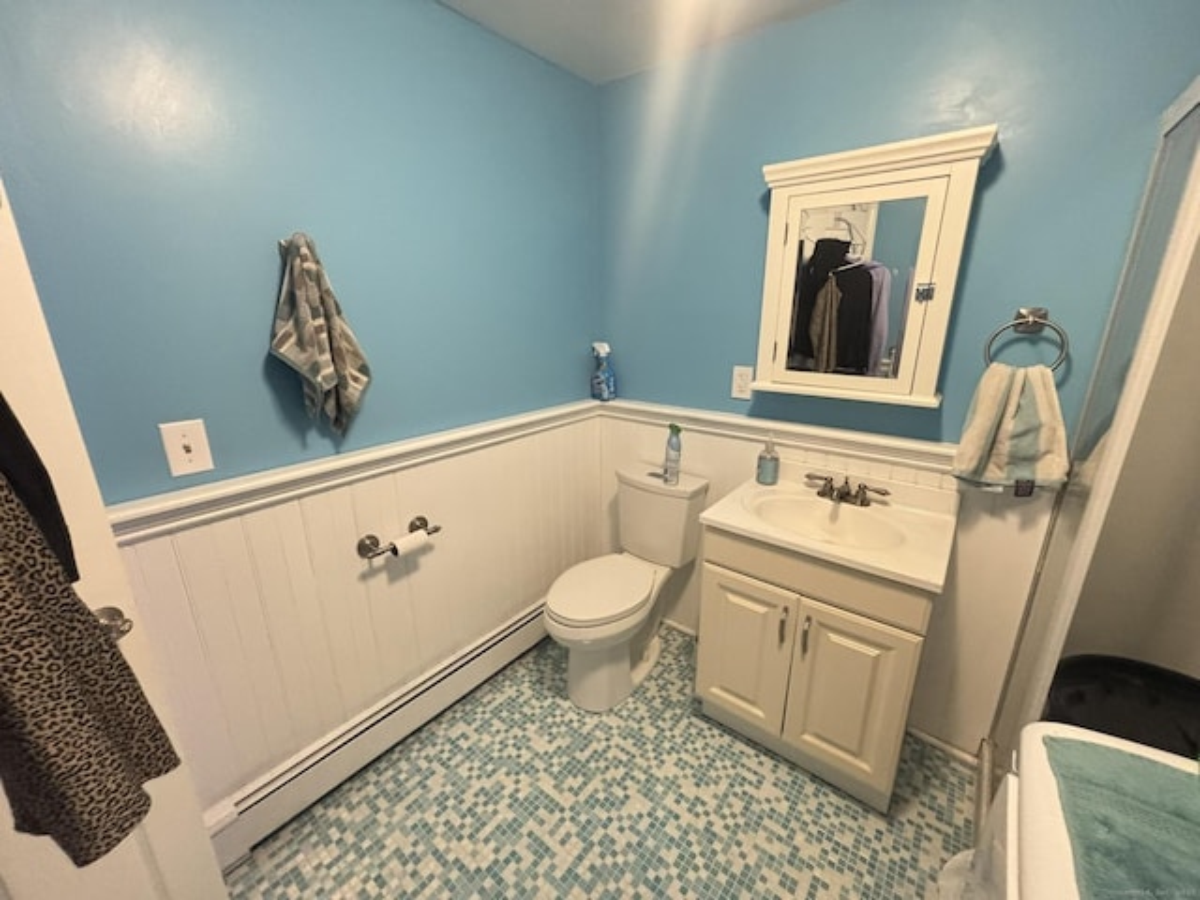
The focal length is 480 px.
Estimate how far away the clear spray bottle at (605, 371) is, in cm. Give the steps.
Edges: (604, 341), (603, 401)
Physical span ≈ 26.1 cm
Apparent span = sqrt((604 - 603)^2 + (401 - 341)^2) = 60 px
Distance from the camera = focal length * physical span / apparent span = 480 * 26.1 / 60 = 208.8 cm
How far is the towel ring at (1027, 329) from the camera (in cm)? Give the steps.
Edges: (984, 346), (1069, 346)
Physical span ≈ 22.3 cm
Apparent span = 1069 - 984 = 85 px
Distance from the camera = focal length * physical span / apparent span = 480 * 22.3 / 85 = 125.9 cm
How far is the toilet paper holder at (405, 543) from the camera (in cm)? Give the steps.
Edges: (358, 556), (440, 525)
Physical span ≈ 25.8 cm
Apparent span = sqrt((440 - 358)^2 + (556 - 525)^2) = 88 px
Distance from the camera = focal length * physical span / apparent span = 480 * 25.8 / 88 = 140.7 cm
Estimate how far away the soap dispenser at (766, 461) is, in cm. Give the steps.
Edges: (770, 441), (766, 486)
Physical span ≈ 15.4 cm
Apparent span = sqrt((770 - 766)^2 + (486 - 441)^2) = 45 px
Distance from the camera = focal length * physical span / apparent span = 480 * 15.4 / 45 = 164.3 cm
